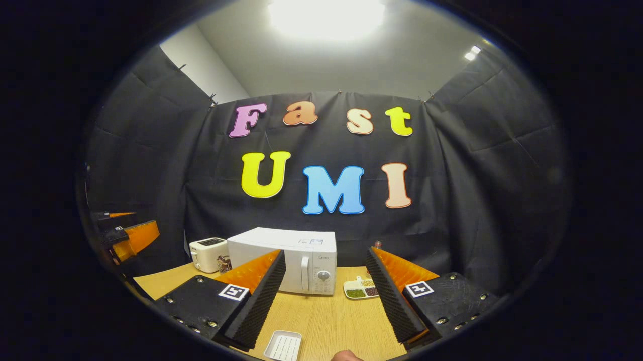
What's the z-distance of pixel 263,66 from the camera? 64.9 inches.
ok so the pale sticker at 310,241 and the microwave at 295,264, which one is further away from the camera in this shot The pale sticker.
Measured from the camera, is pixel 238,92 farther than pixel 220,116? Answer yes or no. Yes.
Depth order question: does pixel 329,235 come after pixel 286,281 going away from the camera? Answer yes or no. Yes.
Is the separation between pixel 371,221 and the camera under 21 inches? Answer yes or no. No.
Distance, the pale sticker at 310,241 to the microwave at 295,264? 5.4 inches.
